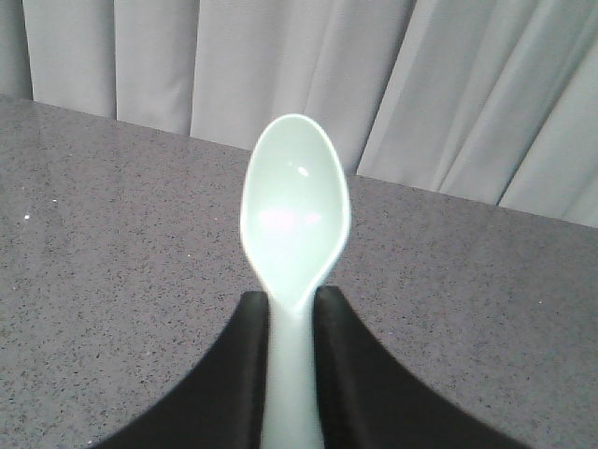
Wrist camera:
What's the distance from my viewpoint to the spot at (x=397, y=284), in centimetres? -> 54.6 cm.
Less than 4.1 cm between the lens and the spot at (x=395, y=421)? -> No.
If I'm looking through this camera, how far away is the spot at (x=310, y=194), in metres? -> 0.165 m.
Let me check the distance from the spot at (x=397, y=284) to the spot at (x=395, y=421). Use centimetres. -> 49.9 cm.
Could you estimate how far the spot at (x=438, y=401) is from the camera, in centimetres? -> 7.1 cm.
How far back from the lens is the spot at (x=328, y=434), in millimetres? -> 96 mm.
